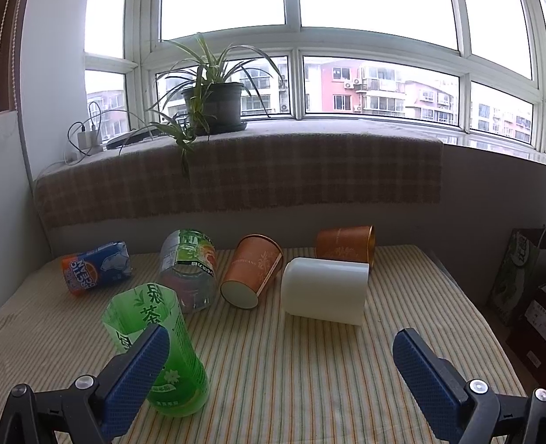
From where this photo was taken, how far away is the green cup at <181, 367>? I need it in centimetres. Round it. about 18 cm
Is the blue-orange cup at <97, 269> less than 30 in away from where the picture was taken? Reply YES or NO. YES
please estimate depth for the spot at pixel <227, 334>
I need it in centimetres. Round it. about 30 cm
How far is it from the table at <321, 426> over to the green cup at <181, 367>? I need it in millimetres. about 134 mm
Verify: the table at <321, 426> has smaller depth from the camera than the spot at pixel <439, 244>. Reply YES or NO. YES
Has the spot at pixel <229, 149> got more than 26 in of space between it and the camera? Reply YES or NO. NO
